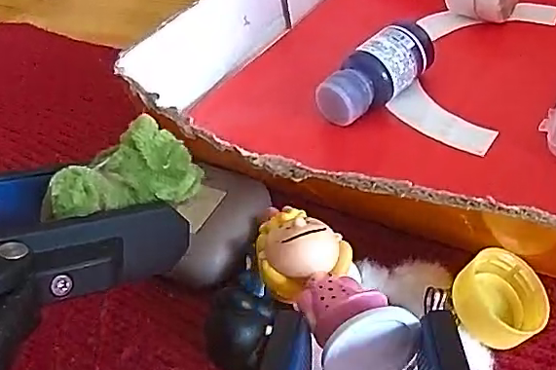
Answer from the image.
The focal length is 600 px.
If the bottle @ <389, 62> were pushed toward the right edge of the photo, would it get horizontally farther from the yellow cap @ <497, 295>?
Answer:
no
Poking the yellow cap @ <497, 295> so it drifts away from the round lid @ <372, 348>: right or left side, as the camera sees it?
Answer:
left
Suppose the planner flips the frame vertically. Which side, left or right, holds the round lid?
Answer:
right
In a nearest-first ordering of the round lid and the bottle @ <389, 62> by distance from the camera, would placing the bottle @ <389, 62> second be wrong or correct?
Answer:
correct
